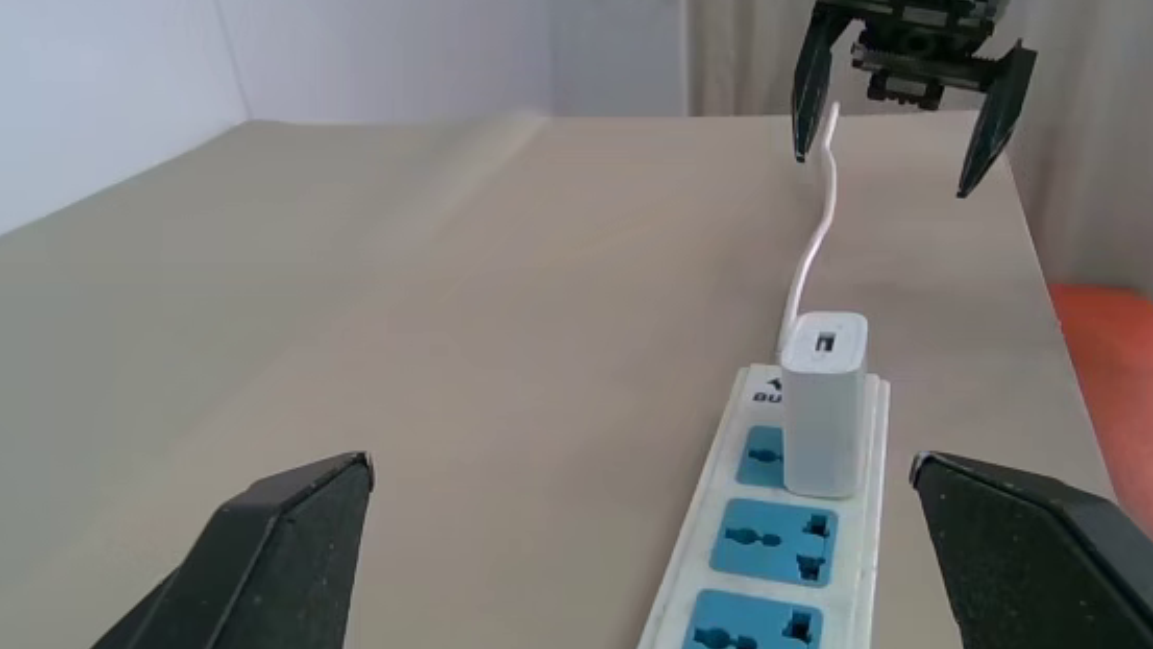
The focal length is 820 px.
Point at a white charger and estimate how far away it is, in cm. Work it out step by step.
Pixel: (824, 355)
Endpoints: (823, 314), (823, 497)
Size in pixels = 497 - 314 = 183 px
Actual size ≈ 5.8 cm
Distance = focal length × actual size / size in pixels = 820 × 5.8 / 183 = 26.0 cm
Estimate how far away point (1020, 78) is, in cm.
35.1
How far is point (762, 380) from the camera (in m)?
0.310
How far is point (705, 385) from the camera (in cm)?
39.0
